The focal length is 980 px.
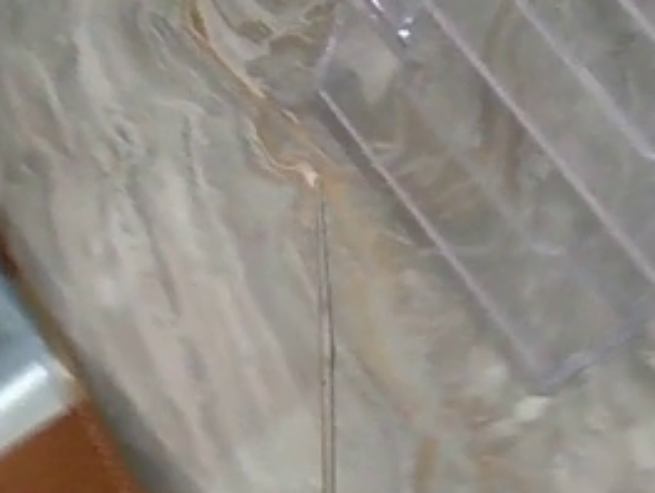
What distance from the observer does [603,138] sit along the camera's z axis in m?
0.264

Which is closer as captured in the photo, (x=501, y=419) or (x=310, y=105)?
(x=501, y=419)

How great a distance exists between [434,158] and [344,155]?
0.025 m

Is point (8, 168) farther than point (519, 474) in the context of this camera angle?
Yes

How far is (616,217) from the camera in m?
0.260

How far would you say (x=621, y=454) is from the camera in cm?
24.8

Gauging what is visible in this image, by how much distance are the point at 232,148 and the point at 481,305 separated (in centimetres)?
8.1

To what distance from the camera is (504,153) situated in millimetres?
266

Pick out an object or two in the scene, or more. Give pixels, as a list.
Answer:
- card (329,372)

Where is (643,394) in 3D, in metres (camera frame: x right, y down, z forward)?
(0.081, 0.038, 0.250)

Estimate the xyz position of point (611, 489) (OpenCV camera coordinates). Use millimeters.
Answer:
(72, 62, 247)

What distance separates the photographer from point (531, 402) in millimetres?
252

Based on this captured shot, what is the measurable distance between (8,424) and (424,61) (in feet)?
0.490

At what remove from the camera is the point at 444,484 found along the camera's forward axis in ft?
0.820

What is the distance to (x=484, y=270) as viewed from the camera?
260 millimetres

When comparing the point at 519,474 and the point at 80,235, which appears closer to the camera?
the point at 519,474

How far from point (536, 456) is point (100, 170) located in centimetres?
14.2

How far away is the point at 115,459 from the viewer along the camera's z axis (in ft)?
0.808
